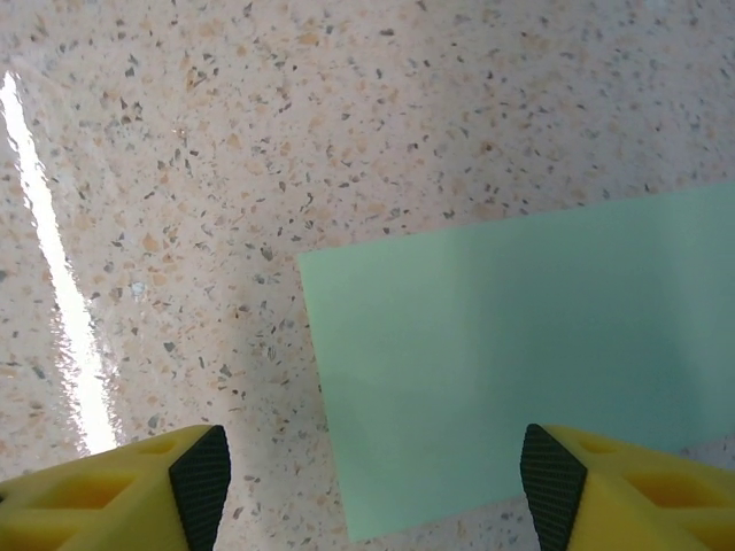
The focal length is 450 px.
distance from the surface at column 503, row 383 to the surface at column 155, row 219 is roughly 12.3 cm
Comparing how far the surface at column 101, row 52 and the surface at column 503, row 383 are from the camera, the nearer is the surface at column 101, row 52.
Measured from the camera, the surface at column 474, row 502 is 15.6 cm away.
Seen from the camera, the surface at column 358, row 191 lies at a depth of 14.0 cm.
